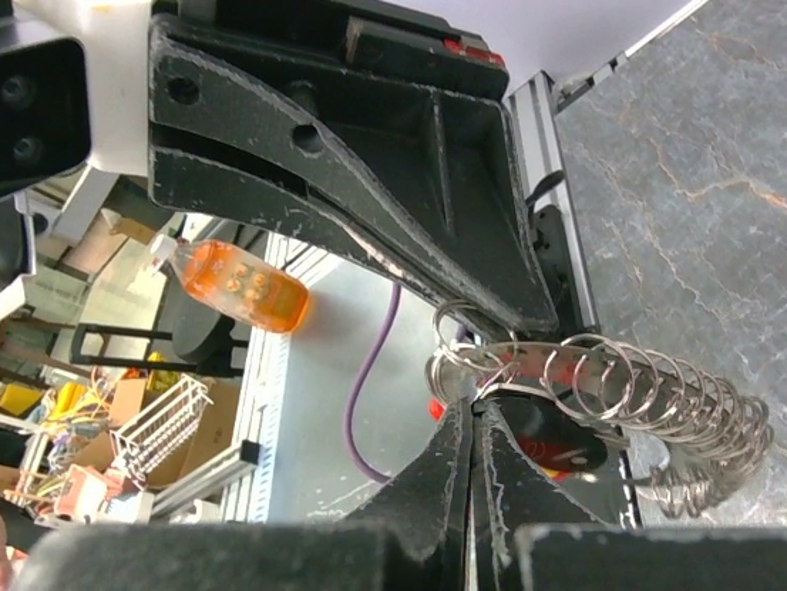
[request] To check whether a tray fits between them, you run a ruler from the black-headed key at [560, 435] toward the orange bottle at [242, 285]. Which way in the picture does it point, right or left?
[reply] left
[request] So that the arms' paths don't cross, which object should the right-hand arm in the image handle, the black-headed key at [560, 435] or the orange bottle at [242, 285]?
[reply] the black-headed key
